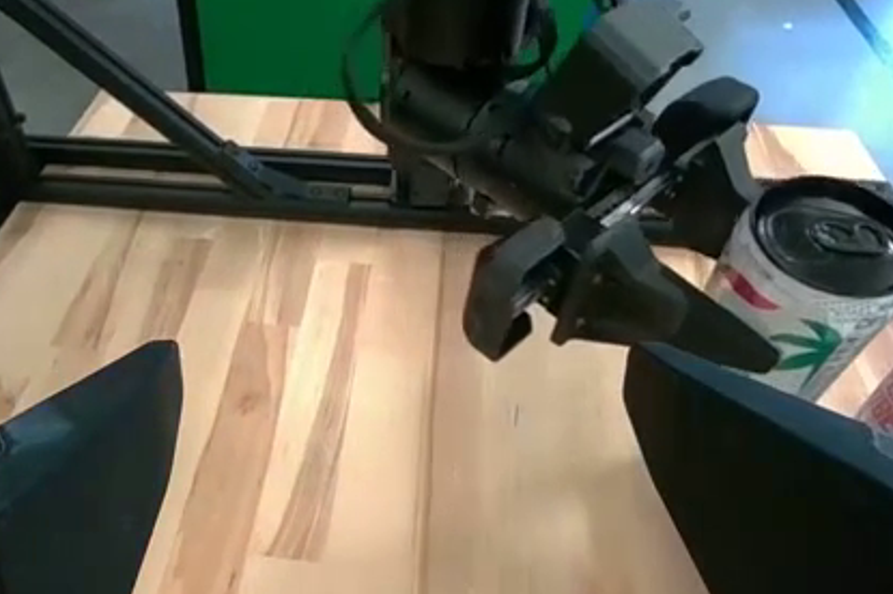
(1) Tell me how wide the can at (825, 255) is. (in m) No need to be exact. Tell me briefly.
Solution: The real-world width of the can at (825, 255) is close to 0.06 metres.
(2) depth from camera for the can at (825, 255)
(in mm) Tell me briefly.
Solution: Looking through the camera, the can at (825, 255) is about 236 millimetres away.
